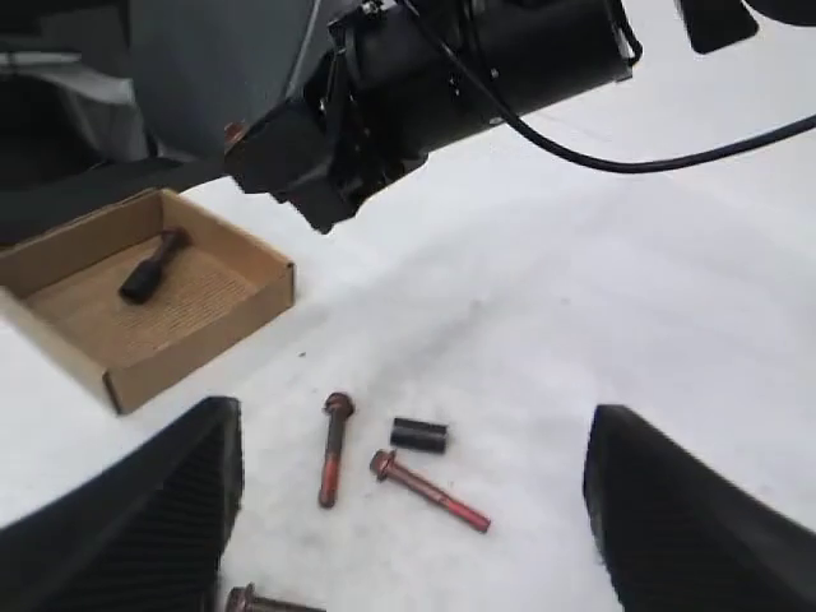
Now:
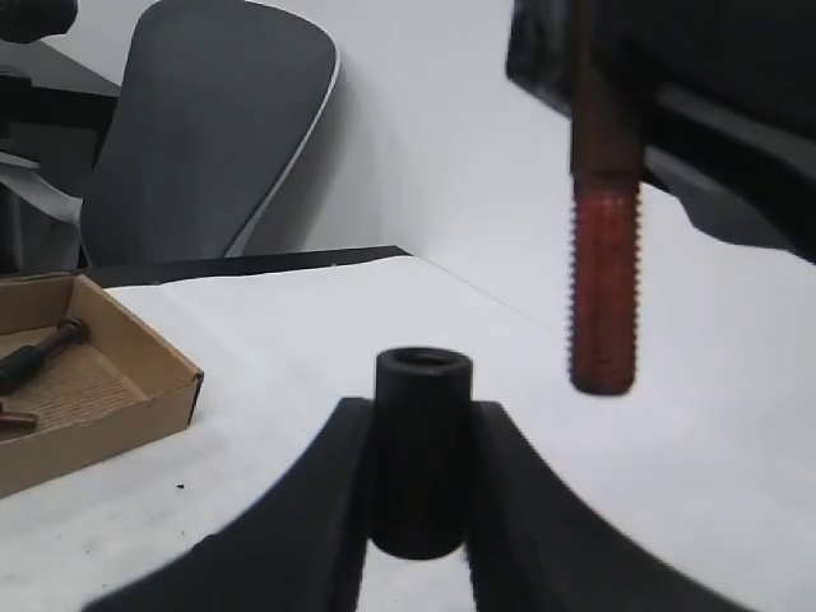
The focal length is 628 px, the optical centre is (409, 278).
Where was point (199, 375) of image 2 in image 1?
[290, 264]
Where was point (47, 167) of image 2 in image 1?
[88, 54]
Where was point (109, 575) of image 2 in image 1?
[268, 432]
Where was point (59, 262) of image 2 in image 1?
[128, 136]
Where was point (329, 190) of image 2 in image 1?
hidden
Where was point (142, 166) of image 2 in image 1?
[175, 37]
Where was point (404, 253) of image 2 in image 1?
hidden
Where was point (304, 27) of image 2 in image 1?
out of view
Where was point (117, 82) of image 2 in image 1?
out of view
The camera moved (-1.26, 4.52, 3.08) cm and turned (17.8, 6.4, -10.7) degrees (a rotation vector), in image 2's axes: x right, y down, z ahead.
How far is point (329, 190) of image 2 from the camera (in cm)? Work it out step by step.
Same point in image 1: hidden, so can't triangulate
Estimated depth: about 98.0 cm
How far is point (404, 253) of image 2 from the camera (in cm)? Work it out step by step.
Same point in image 1: hidden, so can't triangulate
Estimated depth: about 87.6 cm
